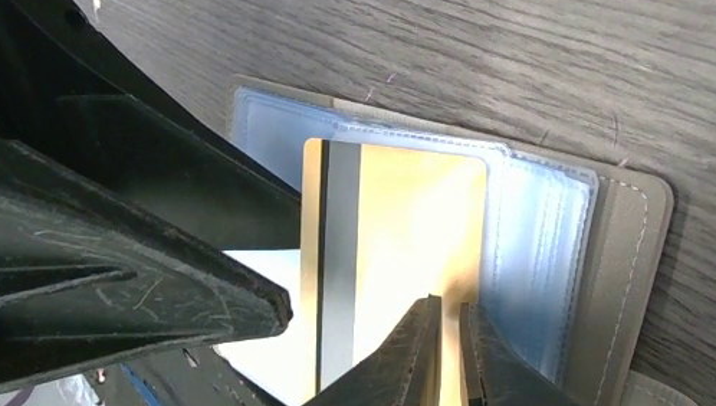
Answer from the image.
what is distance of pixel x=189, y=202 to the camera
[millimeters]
180 mm.
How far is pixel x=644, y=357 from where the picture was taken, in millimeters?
119 mm.
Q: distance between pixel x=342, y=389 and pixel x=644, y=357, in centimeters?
6.7 cm.
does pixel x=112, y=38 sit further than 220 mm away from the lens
Yes.
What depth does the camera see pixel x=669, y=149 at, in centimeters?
11.2 cm.
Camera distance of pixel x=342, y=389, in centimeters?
9.1 cm.
